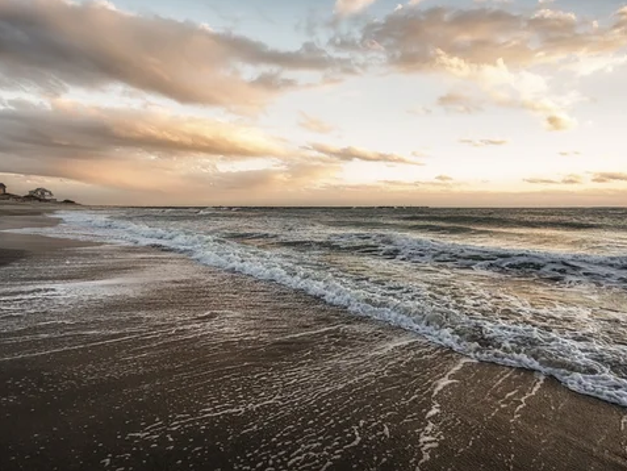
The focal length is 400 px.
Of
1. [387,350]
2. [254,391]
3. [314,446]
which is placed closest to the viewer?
[314,446]

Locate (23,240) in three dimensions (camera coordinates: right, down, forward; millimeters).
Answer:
(-12544, 223, 16949)

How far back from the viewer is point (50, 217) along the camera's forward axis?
3855 cm

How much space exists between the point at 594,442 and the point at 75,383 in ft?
15.8

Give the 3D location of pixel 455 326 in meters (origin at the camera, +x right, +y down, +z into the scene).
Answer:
(2.21, 1.43, 6.15)

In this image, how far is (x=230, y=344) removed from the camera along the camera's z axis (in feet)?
17.6

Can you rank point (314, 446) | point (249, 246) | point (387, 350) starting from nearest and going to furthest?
1. point (314, 446)
2. point (387, 350)
3. point (249, 246)

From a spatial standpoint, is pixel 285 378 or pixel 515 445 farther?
pixel 285 378

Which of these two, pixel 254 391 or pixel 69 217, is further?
pixel 69 217

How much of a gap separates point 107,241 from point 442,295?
625 inches

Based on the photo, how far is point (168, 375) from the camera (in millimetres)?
4226

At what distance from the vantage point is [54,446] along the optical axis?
286cm

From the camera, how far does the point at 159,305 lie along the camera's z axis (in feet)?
23.5

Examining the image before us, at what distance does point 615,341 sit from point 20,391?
7.49 meters

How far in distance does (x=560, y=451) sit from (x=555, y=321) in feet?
13.7

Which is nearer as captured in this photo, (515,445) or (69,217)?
(515,445)

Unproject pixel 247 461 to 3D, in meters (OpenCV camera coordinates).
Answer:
(-0.47, 1.63, 2.80)

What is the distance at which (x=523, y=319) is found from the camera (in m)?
6.82

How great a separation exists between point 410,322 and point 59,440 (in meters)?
5.00

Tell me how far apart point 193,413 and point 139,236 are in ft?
66.1

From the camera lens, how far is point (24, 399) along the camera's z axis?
11.7 feet

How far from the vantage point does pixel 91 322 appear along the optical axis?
19.3 ft

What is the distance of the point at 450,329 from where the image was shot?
606cm
